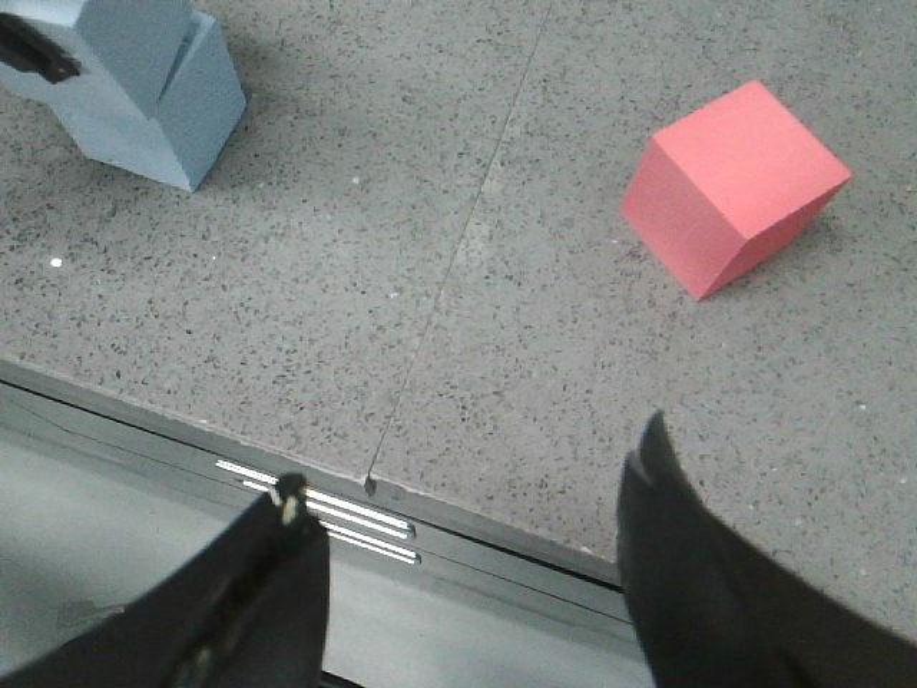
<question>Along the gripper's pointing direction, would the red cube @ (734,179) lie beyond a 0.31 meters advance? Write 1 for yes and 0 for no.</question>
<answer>0</answer>
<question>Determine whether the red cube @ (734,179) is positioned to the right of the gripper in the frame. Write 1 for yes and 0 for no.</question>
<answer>1</answer>
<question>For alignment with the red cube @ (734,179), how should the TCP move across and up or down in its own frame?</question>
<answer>right: 0.112 meters / up: 0.025 meters</answer>
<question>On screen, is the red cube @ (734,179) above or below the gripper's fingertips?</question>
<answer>above</answer>
